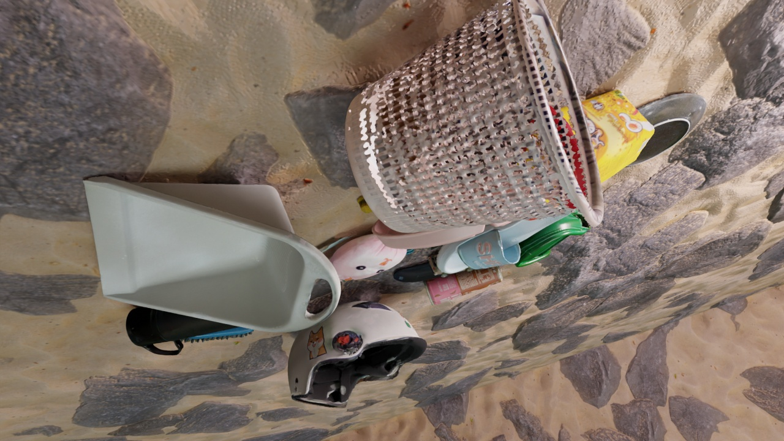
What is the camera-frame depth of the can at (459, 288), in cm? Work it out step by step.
Opposite edges: (428, 294), (500, 270)
Actual size parallel to the image plane: about 14.8 cm
Apparent size = sqrt((500 - 428)^2 + (294 - 270)^2) = 76 px
Focal length: about 560 px
Distance = focal length * actual size / apparent size = 560 * 14.8 / 76 = 109.1 cm
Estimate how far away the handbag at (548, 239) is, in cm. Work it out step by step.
Opposite edges: (515, 264), (587, 222)
Actual size parallel to the image plane: about 14.8 cm
Apparent size = sqrt((587 - 515)^2 + (264 - 222)^2) = 83 px
Distance = focal length * actual size / apparent size = 560 * 14.8 / 83 = 99.9 cm
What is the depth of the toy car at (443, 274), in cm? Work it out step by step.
Opposite edges: (429, 256), (471, 271)
Actual size parallel to the image plane: about 7.9 cm
Apparent size = sqrt((471 - 429)^2 + (271 - 256)^2) = 45 px
Distance = focal length * actual size / apparent size = 560 * 7.9 / 45 = 98.3 cm
